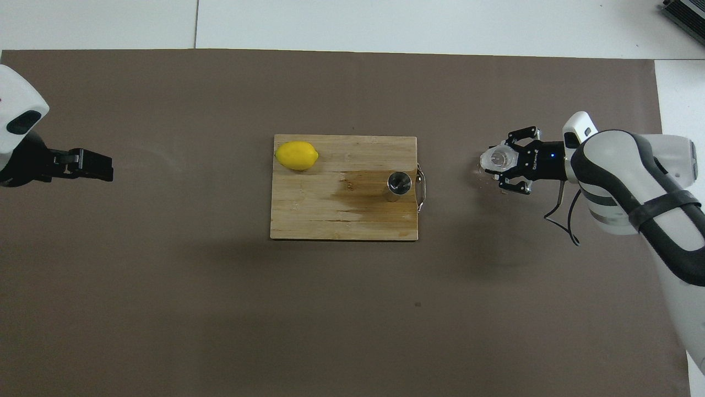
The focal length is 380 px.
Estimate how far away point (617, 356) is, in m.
0.838
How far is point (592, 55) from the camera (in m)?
0.939
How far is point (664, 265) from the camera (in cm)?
43.9
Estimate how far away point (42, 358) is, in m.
0.818
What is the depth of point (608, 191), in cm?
51.4
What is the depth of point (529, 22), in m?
0.956
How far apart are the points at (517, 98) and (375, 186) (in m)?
0.415
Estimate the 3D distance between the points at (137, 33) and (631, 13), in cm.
124.8
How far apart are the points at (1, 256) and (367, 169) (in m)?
0.852
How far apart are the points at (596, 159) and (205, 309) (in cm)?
80.0
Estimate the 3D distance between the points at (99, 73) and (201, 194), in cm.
40.3
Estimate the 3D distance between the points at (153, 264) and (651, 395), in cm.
113.8
